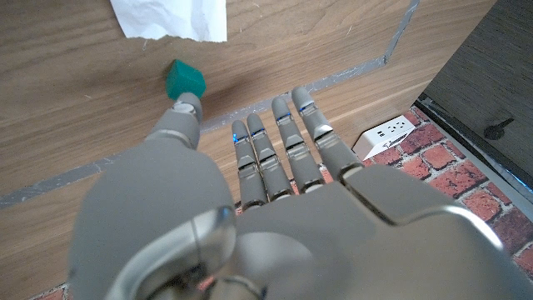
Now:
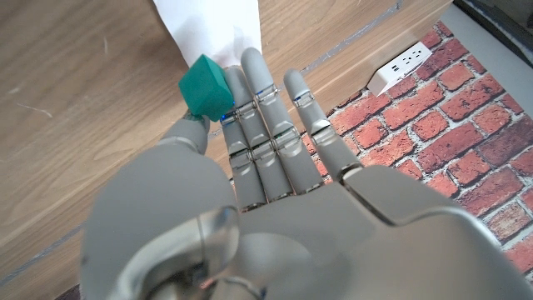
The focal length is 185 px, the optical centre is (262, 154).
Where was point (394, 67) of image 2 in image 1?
[379, 133]
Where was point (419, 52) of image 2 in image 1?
[402, 124]
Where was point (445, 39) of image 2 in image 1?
[423, 122]
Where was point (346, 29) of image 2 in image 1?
[335, 62]
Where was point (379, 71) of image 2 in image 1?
[365, 133]
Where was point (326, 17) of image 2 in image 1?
[314, 32]
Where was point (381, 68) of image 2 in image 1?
[366, 131]
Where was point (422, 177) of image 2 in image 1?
hidden
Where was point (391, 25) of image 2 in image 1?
[378, 81]
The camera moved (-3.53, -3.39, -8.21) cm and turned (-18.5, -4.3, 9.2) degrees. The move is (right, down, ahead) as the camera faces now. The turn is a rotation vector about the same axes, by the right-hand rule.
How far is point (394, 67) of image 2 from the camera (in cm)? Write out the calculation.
Match in image 1: (379, 133)
Lens distortion: small, but non-square pixels can throw off triangulation
Estimated depth: about 48.1 cm
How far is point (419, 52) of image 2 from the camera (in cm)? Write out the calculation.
Match in image 1: (402, 124)
Lens distortion: small, but non-square pixels can throw off triangulation
Estimated depth: about 48.2 cm
